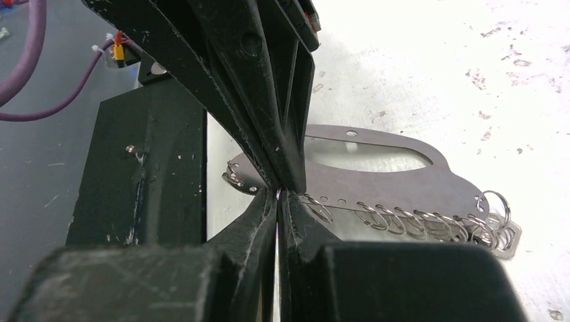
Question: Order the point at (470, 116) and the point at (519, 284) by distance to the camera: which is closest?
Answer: the point at (519, 284)

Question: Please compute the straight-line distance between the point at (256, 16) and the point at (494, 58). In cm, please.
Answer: 21.1cm

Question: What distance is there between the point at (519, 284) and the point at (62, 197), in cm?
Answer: 36.9cm

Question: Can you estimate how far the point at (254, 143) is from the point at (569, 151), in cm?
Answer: 19.4cm

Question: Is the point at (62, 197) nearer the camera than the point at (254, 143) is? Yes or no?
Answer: no

